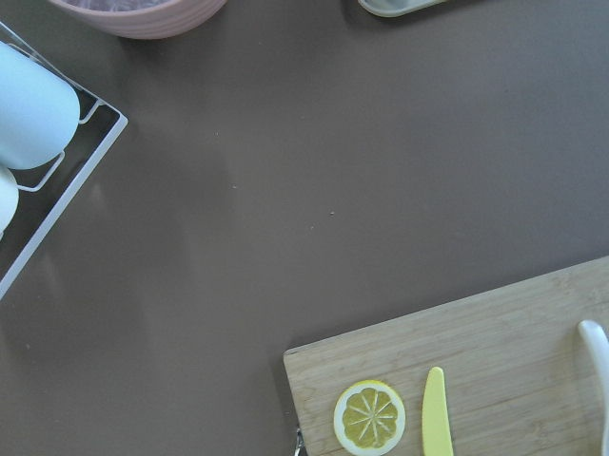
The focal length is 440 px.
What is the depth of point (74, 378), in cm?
37.8
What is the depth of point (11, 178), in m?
0.328
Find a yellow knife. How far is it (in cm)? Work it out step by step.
Pixel: (436, 427)
Edge pixels: (423, 413), (447, 410)
Size in the image = √((447 − 423)² + (413 − 410)²) = 24 px
Real size ≈ 1.9 cm
Distance = focal length × real size / size in the image = 440 × 1.9 / 24 = 34.8 cm
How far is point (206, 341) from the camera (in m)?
0.382
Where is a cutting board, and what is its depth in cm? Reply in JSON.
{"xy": [523, 389], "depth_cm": 36.2}
